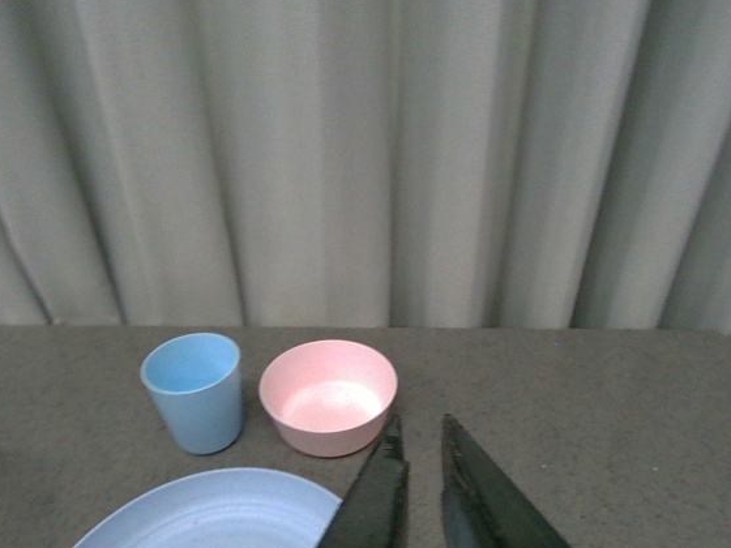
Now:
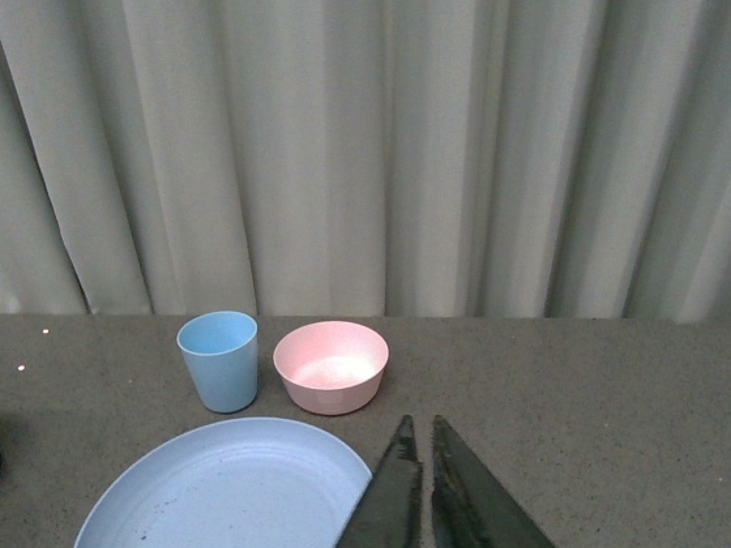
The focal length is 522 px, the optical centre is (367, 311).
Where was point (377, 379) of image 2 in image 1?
[384, 414]
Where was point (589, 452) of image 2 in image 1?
[639, 506]
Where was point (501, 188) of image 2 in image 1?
[527, 181]
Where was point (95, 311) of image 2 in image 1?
[58, 321]
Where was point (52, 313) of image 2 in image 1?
[8, 324]
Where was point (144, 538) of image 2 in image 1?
out of view
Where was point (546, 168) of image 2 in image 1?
[582, 159]
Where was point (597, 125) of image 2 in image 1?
[642, 107]
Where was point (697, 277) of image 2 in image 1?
out of view
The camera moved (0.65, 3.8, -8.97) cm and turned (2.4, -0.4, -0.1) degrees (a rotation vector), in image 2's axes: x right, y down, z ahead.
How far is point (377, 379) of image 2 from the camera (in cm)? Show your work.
Same point in image 1: (384, 414)
Lens distortion: small
With the camera's turn undone = (384, 414) rotated by (-2.4, 0.4, 0.1) degrees = (388, 437)
Disparity in y = 437 - 379 = 58 px
Pixels from centre = 437 - 311 = 126 px
Depth = (focal length * move down - pixels from centre * move ahead) / disparity = (522 * 3.8 - 126 * (-8.97)) / 58 = (1983.6 - (-1130.22)) / 58 = 3113.82 / 58 = 53.7 cm
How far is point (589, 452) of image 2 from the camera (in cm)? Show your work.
Same point in image 1: (639, 506)
Lens distortion: small
With the camera's turn undone = (639, 506) rotated by (-2.4, 0.4, 0.1) degrees = (648, 533)
Disparity in y = 533 - 452 = 81 px
Pixels from centre = 533 - 311 = 222 px
Depth = (focal length * move down - pixels from centre * move ahead) / disparity = (522 * 3.8 - 222 * (-8.97)) / 81 = (1983.6 - (-1991.34)) / 81 = 3974.94 / 81 = 49.1 cm
